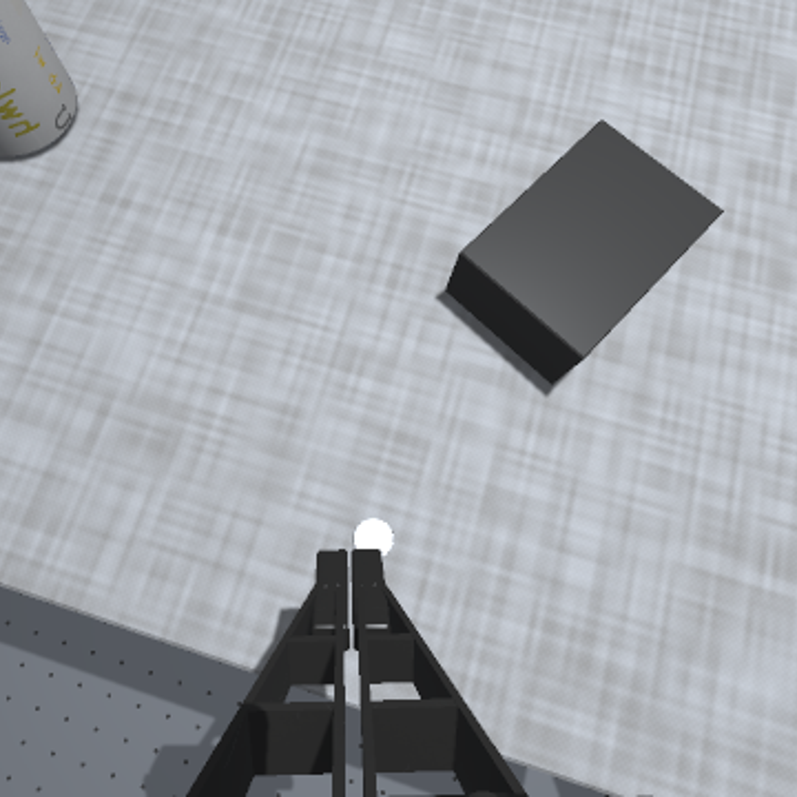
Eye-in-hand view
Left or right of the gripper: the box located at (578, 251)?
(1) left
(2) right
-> (2)
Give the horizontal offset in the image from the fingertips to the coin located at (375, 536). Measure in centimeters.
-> Right 1.3 centimeters.
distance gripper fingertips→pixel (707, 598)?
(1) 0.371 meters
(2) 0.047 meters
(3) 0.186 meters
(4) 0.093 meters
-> (3)
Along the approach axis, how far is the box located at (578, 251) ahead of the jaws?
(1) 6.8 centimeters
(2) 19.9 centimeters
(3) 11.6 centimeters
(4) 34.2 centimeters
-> (3)
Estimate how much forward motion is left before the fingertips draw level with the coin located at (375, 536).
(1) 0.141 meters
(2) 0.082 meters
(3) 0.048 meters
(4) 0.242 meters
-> (2)
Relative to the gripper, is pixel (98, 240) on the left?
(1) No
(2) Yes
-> (2)
